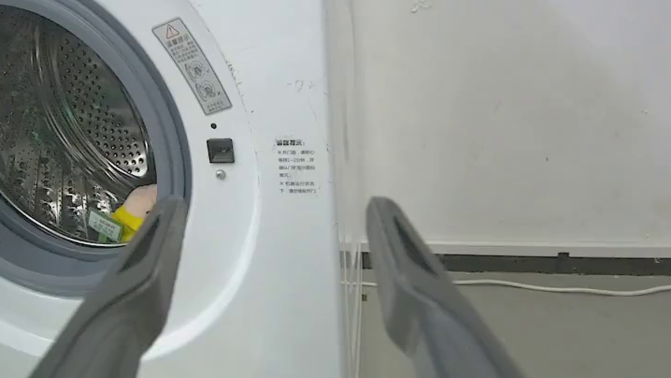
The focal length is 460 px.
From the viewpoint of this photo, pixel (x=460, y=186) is 36.5 inches away.
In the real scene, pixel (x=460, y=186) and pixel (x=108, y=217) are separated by 25.5 inches, point to point.
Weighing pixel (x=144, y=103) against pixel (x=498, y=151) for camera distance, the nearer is pixel (x=144, y=103).
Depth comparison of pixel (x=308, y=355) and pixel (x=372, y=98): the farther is pixel (x=372, y=98).
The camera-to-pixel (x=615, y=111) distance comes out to 33.5 inches.
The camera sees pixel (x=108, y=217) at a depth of 21.9 inches.
